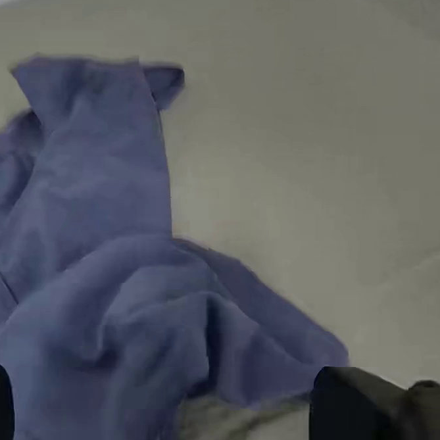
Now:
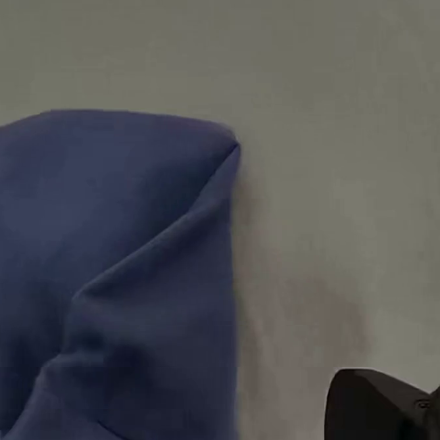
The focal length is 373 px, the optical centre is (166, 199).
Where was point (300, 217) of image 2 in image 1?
[224, 120]
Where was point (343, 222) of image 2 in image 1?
[250, 119]
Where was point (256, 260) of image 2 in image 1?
[199, 140]
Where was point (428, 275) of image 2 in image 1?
[311, 135]
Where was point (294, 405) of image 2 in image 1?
[229, 196]
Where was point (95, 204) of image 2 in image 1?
[107, 123]
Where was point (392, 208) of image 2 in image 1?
[284, 109]
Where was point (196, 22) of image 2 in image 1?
[158, 46]
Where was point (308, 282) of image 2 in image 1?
[230, 145]
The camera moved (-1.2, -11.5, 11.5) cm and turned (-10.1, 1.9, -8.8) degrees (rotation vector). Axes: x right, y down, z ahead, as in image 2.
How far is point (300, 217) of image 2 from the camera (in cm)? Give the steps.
Same point in image 1: (224, 120)
Lens distortion: too large to triangulate
Estimated depth ≈ 16.5 cm
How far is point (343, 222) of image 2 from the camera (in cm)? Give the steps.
Same point in image 1: (250, 119)
Lens distortion: too large to triangulate
Estimated depth ≈ 16.3 cm
